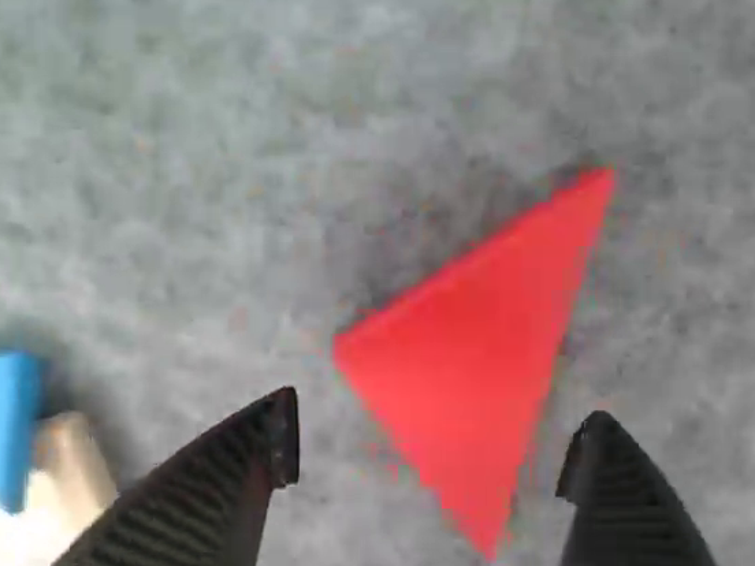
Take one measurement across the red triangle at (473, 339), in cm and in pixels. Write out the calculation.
True span ≈ 3.9 cm
Opposite edges: (380, 310), (552, 365)
Span in the image = sqrt((552 - 380)^2 + (365 - 310)^2) = 181 px
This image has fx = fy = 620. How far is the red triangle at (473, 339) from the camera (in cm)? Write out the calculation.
Distance from the camera = focal length * true span / span in the image = 620 * 3.9 / 181 = 13.4 cm
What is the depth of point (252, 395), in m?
0.149
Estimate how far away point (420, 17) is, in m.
0.120
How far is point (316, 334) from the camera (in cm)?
14.3
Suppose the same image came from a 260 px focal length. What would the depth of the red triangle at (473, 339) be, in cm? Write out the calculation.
Distance from the camera = focal length * true span / span in the image = 260 * 3.9 / 181 = 5.6 cm
